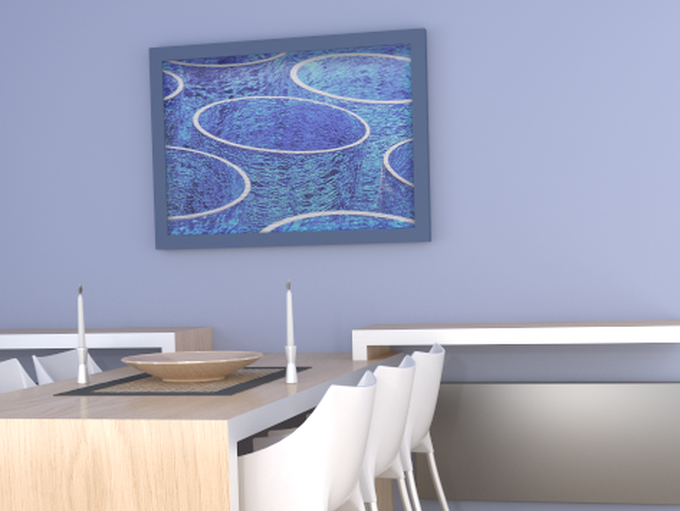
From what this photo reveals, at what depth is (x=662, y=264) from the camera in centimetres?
529

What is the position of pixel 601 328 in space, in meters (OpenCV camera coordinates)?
(1.01, 0.28, 4.90)

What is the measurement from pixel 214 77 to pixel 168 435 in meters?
2.68

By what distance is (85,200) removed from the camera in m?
5.92

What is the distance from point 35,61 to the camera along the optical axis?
5.98 meters

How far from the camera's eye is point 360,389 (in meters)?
3.48

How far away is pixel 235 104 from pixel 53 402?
2.18 m

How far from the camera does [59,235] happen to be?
234 inches

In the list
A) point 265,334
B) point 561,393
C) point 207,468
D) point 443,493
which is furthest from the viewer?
point 265,334

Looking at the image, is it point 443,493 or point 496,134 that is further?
point 496,134

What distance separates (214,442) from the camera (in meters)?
3.29

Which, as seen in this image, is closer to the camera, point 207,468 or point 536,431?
point 207,468

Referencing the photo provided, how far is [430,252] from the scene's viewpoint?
5.53m

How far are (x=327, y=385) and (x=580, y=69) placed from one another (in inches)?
76.3

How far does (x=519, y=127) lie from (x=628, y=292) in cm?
83

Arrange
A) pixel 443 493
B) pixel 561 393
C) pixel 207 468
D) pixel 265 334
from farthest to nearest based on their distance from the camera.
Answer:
1. pixel 265 334
2. pixel 561 393
3. pixel 443 493
4. pixel 207 468

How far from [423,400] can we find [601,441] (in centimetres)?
105

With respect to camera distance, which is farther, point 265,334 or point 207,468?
point 265,334

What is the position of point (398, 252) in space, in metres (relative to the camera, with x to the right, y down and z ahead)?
(0.26, -0.01, 5.56)

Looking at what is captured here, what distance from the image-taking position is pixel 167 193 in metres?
5.75

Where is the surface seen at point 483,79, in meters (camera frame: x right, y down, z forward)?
(0.61, -0.74, 5.47)

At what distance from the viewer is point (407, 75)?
548 centimetres

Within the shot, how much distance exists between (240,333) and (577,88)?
1815 mm
